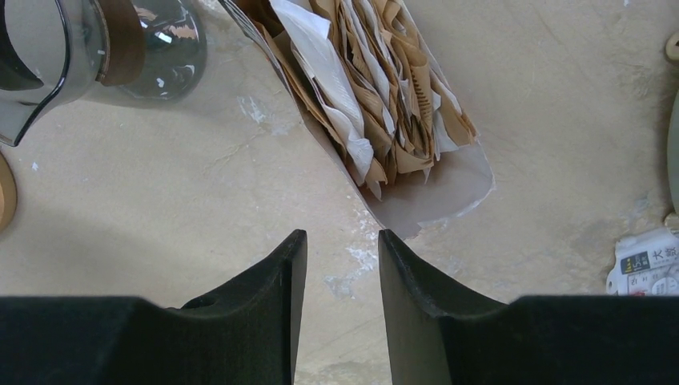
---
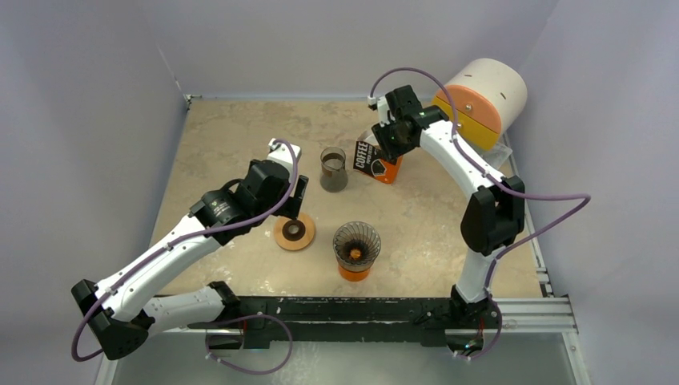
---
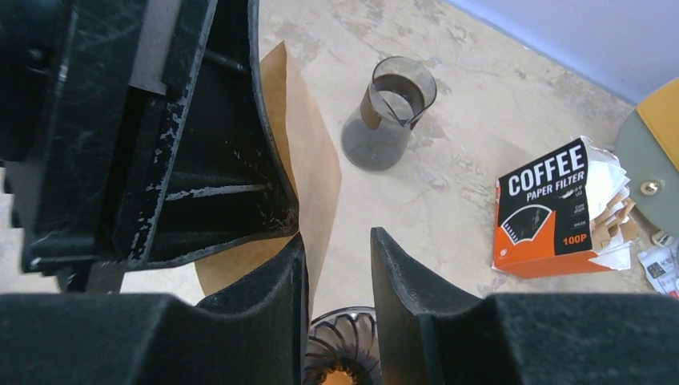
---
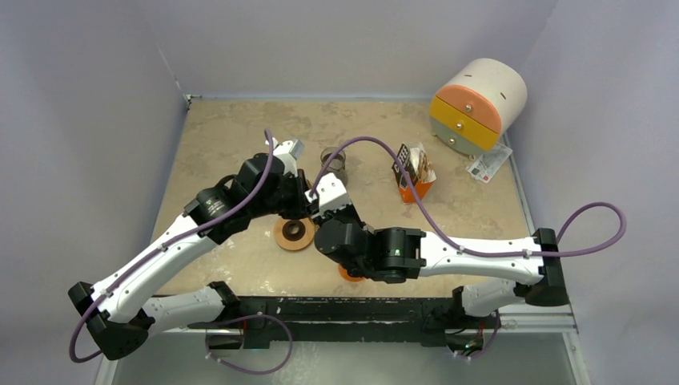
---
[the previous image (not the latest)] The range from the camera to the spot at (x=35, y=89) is 2.7 inches.
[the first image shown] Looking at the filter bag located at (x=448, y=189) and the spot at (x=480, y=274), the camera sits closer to the filter bag located at (x=448, y=189).
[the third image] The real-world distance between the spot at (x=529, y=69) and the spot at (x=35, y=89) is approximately 27.1 inches.
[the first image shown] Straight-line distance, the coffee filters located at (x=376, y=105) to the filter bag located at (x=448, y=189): 2.4 inches.
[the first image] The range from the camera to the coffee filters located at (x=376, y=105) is 5.0 inches.
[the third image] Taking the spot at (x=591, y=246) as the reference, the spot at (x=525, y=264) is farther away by 3.0 inches.
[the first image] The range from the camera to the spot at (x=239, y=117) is 10.5 inches.
